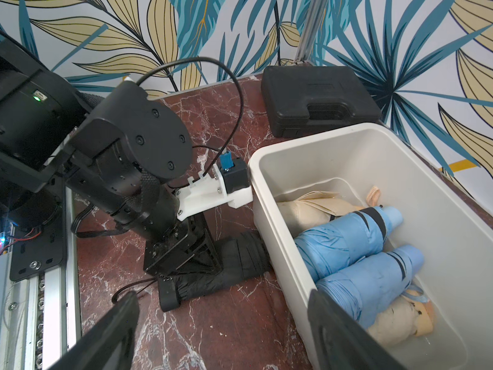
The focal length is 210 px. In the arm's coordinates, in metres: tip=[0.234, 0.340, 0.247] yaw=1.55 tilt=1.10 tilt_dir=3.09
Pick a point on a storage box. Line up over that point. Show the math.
Storage box: pixel (471, 278)
Where the gripper would land: (214, 331)
Offset right in the image ≈ 0.282 m
Offset up in the image ≈ 0.044 m
Image right, in the arm's axes = (cos(yaw), sin(yaw)) = (cos(1.55), sin(1.55)) = (0.021, 1.000)
Image up, in the arm's axes = (-sin(yaw), cos(yaw)) = (-1.000, 0.021)
Move = offset right × image right + offset up × image up = 0.282 × (0.021, 1.000) + 0.044 × (-1.000, 0.021) = (-0.038, 0.283) m
Target = tip + move = (0.234, 0.340) + (-0.038, 0.283) = (0.196, 0.623) m
Distance to move = √((-0.038)² + 0.283²) = 0.286 m
Lined up already (within 0.02 m)? 0.286 ≥ 0.02, so no
